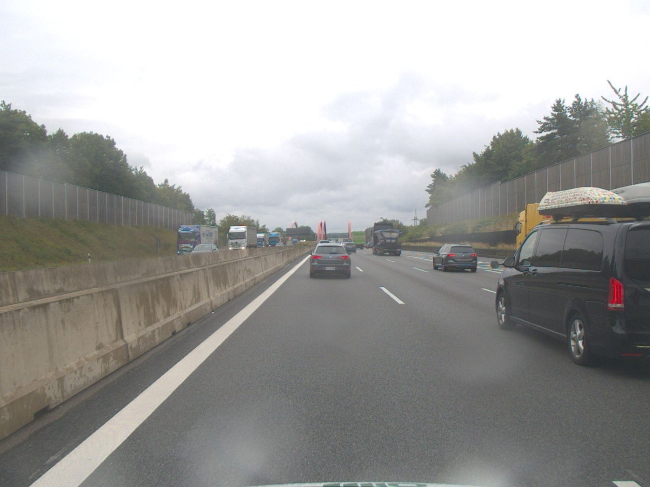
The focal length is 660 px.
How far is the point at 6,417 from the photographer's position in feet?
16.5

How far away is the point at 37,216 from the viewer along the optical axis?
256 ft

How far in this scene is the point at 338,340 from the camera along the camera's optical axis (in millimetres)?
10087

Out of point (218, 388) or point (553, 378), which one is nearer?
point (218, 388)

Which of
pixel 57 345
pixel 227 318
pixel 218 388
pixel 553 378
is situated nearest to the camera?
pixel 57 345

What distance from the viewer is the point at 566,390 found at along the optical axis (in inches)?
268

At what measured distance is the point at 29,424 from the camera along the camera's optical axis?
5317 mm

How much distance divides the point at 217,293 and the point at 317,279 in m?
10.6

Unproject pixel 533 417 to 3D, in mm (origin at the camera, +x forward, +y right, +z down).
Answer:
(5769, 1841, 1467)

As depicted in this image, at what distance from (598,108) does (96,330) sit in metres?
68.2

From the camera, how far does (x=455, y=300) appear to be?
57.4ft

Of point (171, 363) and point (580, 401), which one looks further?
point (171, 363)

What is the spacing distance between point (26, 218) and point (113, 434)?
76915 mm

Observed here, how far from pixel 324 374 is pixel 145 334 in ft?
8.98

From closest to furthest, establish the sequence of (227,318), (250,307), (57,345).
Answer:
(57,345) → (227,318) → (250,307)

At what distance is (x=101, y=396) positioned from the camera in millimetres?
6482

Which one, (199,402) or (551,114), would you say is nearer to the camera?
(199,402)

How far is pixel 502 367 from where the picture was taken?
324 inches

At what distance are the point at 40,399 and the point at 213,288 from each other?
29.2 ft

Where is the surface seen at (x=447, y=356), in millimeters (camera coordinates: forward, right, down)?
(8823, 1656, 1458)

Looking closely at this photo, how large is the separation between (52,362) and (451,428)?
3.59 meters

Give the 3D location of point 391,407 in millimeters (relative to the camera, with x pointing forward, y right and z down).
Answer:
(6128, 625, 1462)

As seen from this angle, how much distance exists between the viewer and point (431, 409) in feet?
20.0
